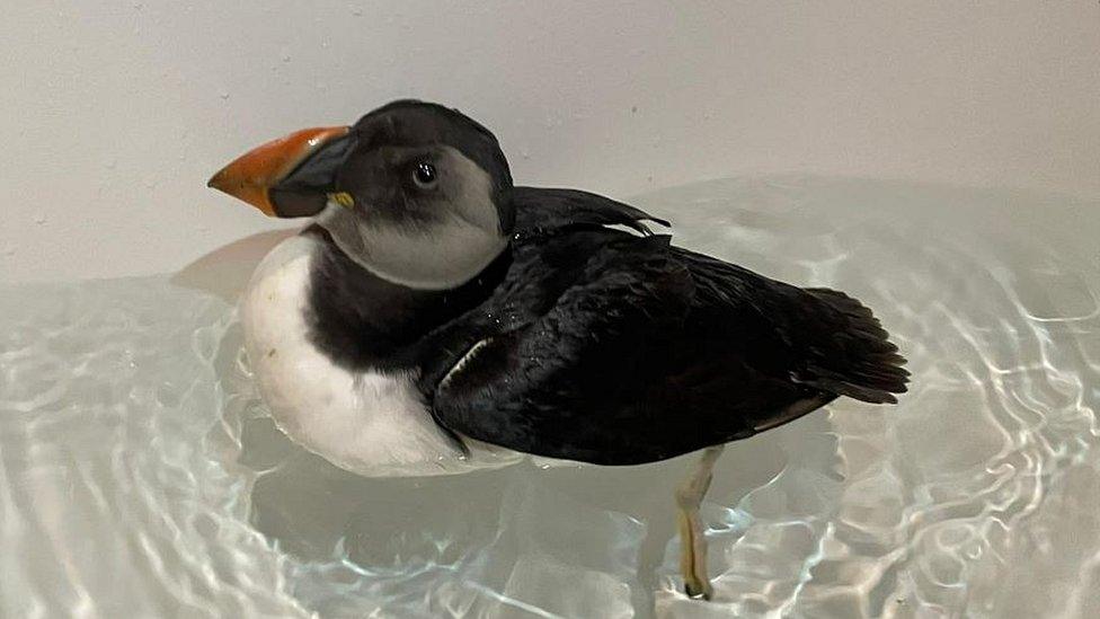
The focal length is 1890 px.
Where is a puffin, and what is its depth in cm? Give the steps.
Pixel: (519, 320)
Opposite edges: (209, 185), (890, 399)
Size in pixels = sqrt((890 - 209)^2 + (399 - 185)^2) = 714 px
Actual size: about 25.0 cm
Distance from the camera = focal length * actual size / size in pixels = 1890 * 25.0 / 714 = 66.2 cm
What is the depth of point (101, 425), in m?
0.796
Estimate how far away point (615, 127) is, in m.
0.897
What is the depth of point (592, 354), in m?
0.643
